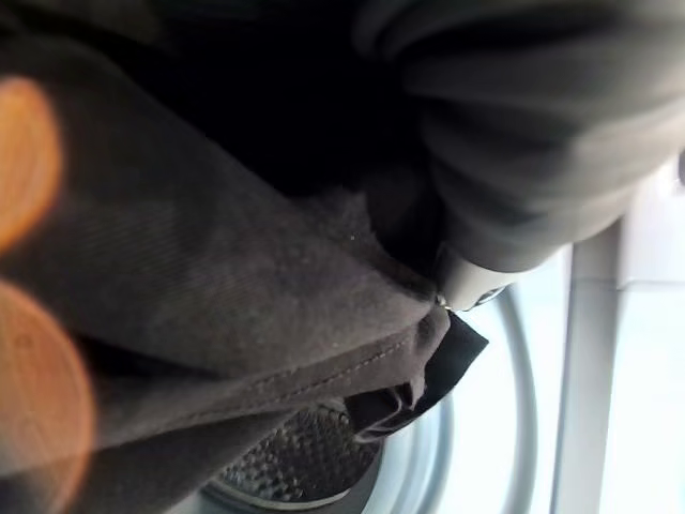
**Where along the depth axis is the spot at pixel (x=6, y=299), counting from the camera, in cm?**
Around 5.7 cm.

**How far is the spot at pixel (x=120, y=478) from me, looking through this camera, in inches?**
Around 3.0 in.

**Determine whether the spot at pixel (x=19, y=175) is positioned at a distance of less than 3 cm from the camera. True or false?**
False.

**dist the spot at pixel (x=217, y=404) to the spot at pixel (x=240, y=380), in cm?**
Around 0.8 cm.

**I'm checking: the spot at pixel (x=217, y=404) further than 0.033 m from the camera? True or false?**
True.

